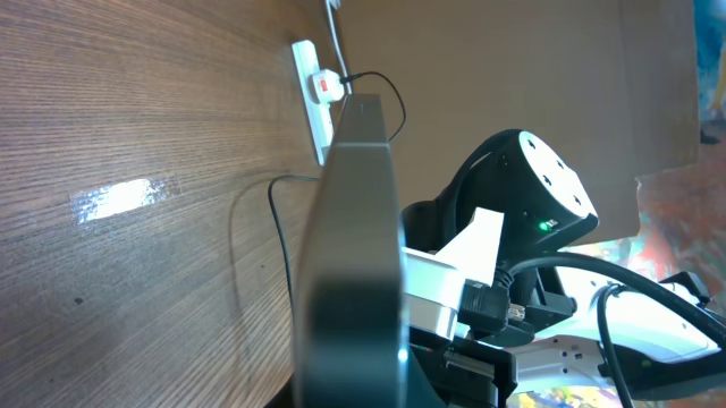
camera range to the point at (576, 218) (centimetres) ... 18
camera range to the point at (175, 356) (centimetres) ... 26
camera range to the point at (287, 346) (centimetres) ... 40
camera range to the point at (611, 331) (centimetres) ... 30
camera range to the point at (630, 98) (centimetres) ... 87
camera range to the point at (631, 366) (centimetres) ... 36
